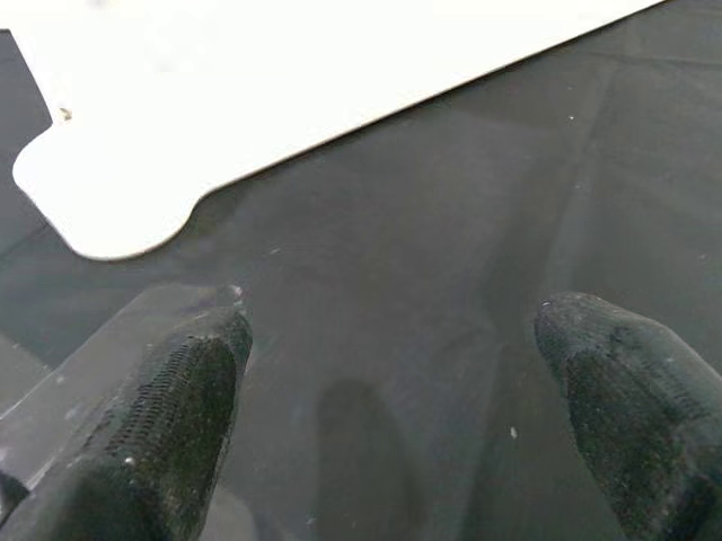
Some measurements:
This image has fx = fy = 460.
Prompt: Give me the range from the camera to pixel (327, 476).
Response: 138 millimeters.

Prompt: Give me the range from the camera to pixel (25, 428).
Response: 151 millimeters.

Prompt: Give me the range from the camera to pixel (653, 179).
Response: 216 millimeters.

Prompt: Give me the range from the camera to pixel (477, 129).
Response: 252 millimeters.

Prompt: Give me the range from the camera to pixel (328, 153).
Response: 244 millimeters.

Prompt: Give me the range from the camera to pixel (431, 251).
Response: 195 millimeters.

